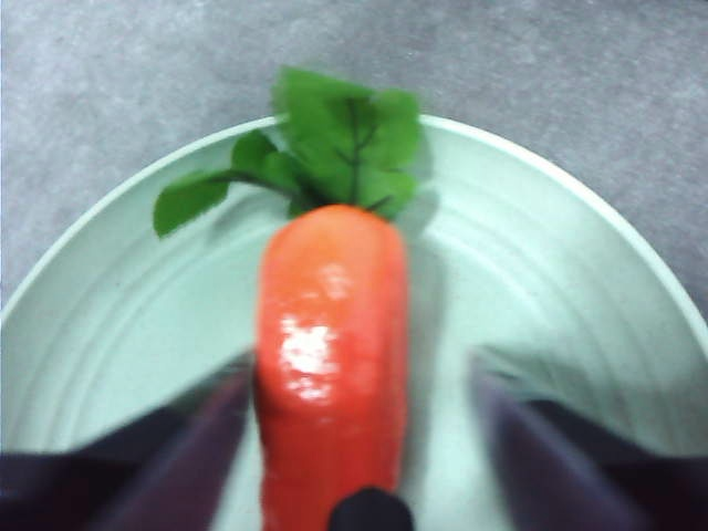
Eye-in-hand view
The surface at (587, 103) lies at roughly 17 cm from the camera.
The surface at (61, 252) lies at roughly 17 cm from the camera.
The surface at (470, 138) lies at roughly 14 cm from the camera.
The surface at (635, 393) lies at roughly 13 cm from the camera.
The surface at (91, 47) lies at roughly 23 cm from the camera.
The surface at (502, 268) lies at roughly 15 cm from the camera.
